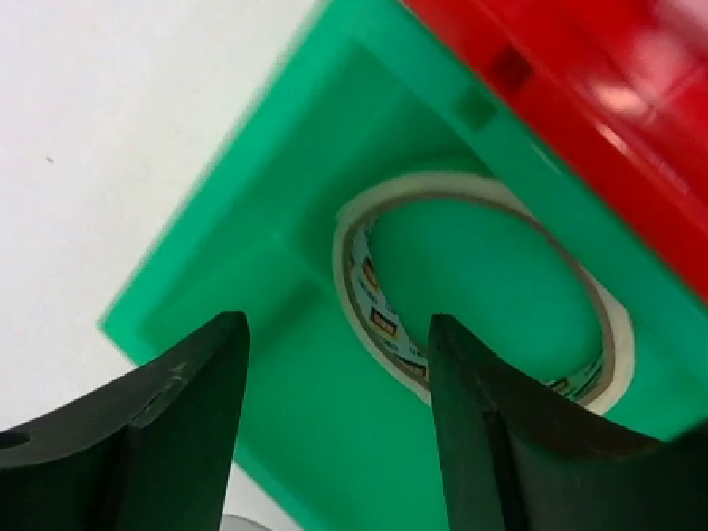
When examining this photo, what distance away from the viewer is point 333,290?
0.21 metres

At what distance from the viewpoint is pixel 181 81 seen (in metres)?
0.22

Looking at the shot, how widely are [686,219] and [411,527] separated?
0.12m

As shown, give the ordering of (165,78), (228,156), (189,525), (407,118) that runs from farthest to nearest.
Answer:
(165,78)
(407,118)
(228,156)
(189,525)

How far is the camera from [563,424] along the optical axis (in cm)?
8.0

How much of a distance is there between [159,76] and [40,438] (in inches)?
6.74

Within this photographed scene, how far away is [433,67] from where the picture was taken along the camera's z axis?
0.357 feet

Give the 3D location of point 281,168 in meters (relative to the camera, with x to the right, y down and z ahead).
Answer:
(-0.017, -0.023, 0.148)

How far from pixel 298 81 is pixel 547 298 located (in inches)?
4.30

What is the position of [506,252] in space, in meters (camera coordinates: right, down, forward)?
(0.047, -0.004, 0.190)

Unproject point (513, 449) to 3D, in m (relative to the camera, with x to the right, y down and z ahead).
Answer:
(0.018, 0.021, 0.070)

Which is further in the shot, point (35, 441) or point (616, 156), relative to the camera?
point (616, 156)

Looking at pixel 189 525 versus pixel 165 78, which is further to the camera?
pixel 165 78

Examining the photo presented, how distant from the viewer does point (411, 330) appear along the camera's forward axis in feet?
0.71

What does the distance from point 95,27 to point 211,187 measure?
12.2 cm

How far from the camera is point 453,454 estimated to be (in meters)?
0.11

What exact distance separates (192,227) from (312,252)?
69 millimetres

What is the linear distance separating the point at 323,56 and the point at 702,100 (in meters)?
0.10

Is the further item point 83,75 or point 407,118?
point 83,75

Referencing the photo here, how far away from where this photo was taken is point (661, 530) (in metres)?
0.04

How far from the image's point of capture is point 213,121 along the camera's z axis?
0.718ft

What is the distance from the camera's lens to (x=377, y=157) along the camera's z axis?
0.19m

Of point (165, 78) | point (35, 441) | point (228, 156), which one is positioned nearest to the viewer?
point (35, 441)
